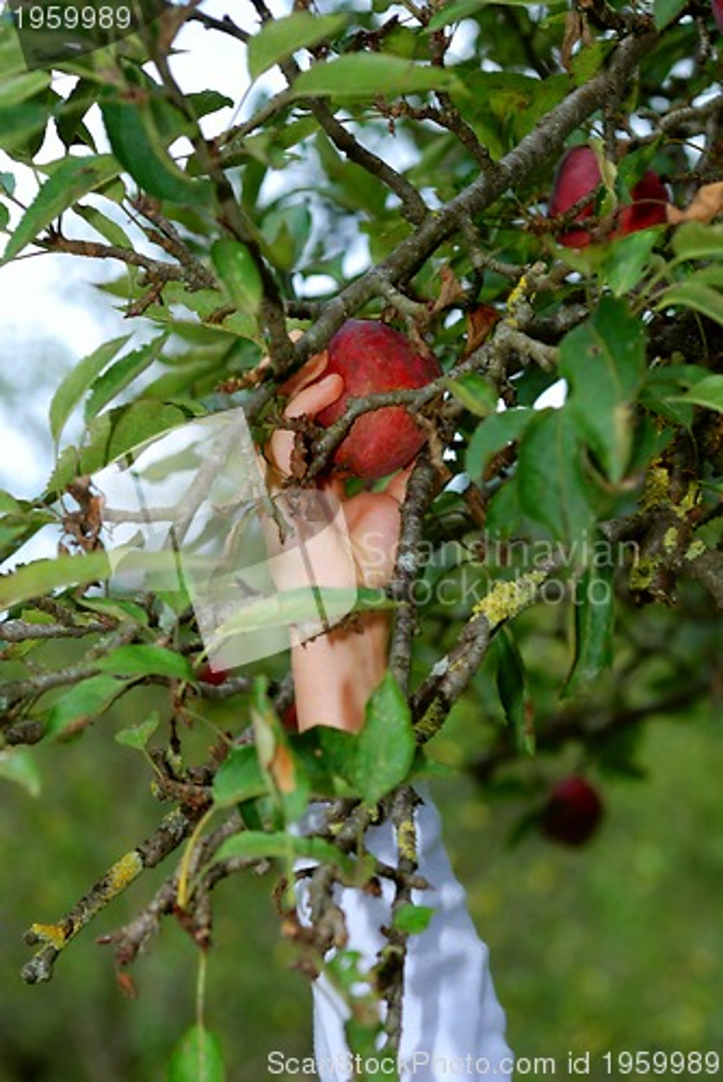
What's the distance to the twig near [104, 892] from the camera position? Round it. It's 100 centimeters away.
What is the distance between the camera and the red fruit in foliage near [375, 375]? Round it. Its depth is about 106 centimeters.
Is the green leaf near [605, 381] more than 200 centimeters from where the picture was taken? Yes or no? no
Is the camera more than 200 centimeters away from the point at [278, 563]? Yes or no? no
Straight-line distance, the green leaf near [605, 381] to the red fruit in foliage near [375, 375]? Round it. It's about 26 centimeters.
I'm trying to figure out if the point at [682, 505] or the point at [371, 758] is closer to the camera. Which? Going with the point at [371, 758].
